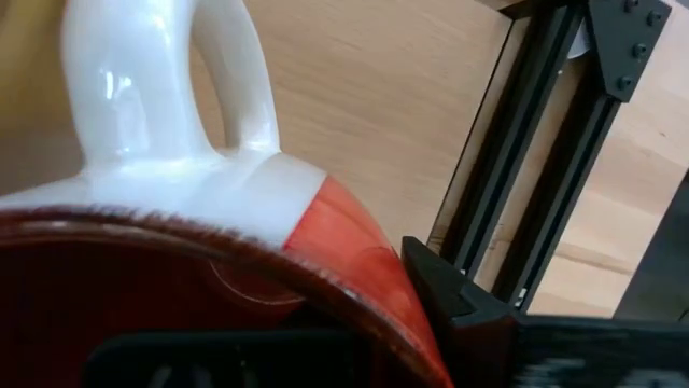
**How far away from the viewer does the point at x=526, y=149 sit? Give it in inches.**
8.7 in

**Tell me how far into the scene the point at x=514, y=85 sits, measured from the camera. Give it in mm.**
219 mm

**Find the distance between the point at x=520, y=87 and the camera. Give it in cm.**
21.4 cm

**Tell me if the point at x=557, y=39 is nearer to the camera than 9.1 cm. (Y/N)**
N

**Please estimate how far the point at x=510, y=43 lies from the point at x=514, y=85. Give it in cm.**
2.6 cm

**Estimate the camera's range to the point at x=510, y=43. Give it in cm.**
21.8 cm

